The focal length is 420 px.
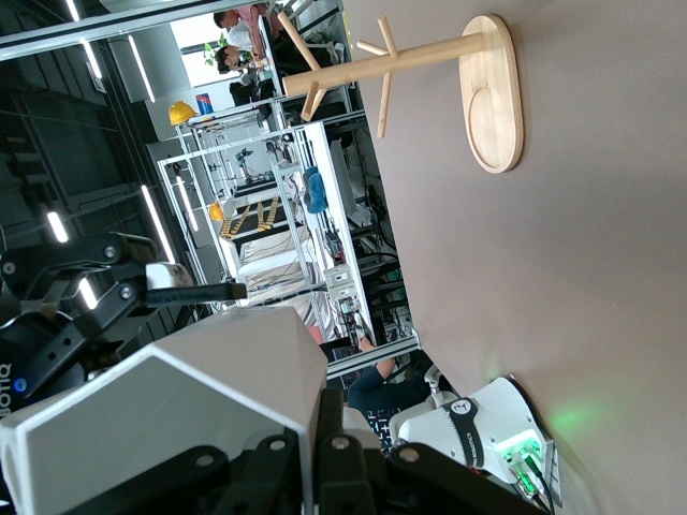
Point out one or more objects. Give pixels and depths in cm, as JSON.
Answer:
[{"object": "cup", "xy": [183, 407], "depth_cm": 15.8}]

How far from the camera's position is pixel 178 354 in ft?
0.469

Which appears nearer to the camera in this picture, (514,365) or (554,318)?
(554,318)

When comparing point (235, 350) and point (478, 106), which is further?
point (478, 106)

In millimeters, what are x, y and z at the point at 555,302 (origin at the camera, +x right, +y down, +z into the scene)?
(309, 63, 611)

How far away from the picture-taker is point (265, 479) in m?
0.097

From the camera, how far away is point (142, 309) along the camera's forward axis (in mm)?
279

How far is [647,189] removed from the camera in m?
0.404

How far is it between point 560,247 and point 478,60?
0.291m

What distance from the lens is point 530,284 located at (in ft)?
2.178

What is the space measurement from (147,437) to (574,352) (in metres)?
0.608

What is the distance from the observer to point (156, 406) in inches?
5.97

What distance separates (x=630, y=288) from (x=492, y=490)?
46.3cm

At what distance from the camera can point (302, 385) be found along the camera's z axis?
0.142m

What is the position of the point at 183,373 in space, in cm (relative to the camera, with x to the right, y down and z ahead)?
(-6.2, 4.4, 15.8)

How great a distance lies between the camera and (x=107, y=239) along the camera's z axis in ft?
0.890

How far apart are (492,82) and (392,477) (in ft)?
1.951

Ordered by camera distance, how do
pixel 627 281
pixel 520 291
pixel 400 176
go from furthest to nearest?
pixel 400 176 → pixel 520 291 → pixel 627 281
